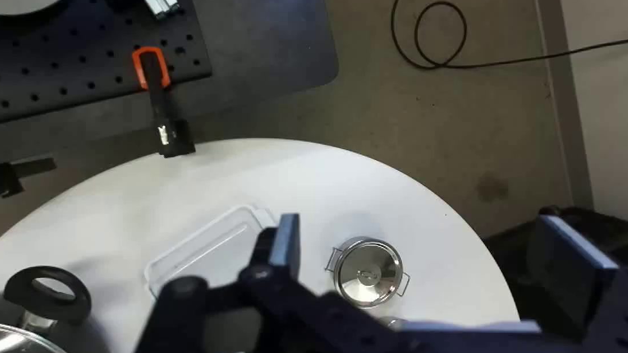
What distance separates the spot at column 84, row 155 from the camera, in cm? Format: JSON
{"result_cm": 123.4}
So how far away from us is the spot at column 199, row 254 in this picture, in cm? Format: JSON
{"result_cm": 57.3}
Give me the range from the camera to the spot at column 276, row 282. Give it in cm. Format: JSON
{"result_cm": 11.3}
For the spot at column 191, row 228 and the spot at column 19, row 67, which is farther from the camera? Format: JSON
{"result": "spot at column 191, row 228"}
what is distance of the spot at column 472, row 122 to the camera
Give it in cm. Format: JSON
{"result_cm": 151.9}
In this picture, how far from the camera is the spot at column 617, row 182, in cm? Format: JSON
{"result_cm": 143.5}
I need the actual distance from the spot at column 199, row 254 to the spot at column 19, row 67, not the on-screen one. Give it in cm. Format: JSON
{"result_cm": 28.9}
